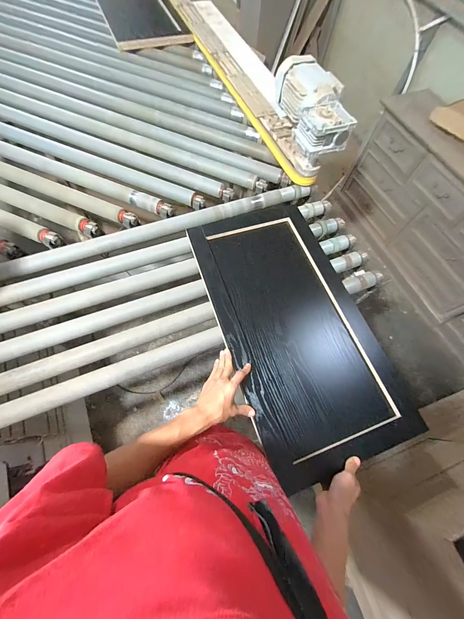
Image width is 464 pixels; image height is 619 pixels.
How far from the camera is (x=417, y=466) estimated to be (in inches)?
31.05

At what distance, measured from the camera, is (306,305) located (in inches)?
28.64

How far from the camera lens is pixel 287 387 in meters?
0.63

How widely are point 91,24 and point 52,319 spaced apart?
5.238ft

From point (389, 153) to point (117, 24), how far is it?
5.693ft

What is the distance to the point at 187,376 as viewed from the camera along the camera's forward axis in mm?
1544

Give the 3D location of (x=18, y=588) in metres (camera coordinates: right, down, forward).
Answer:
(-0.125, 0.163, 0.144)

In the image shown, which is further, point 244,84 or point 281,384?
point 244,84

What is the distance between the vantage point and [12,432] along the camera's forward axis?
70.8 cm

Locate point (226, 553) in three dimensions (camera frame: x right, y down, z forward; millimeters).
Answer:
(-4, 197, 199)

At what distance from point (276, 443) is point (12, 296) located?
86.1 centimetres

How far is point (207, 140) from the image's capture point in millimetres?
1092

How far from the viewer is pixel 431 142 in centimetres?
148.2

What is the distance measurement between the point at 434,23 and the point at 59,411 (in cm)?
296.3

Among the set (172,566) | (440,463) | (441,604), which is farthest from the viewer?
(440,463)

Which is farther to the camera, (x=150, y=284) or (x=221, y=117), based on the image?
(x=221, y=117)

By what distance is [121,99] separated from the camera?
1.15 metres

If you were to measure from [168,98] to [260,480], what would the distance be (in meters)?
1.53

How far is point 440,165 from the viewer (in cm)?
141.6

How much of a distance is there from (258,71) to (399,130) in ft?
3.05

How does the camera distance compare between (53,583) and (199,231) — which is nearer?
(53,583)

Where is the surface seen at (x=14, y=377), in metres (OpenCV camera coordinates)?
(-0.539, 0.169, 0.610)

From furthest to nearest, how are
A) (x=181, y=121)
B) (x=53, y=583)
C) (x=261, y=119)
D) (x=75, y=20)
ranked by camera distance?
(x=75, y=20) > (x=181, y=121) > (x=261, y=119) > (x=53, y=583)
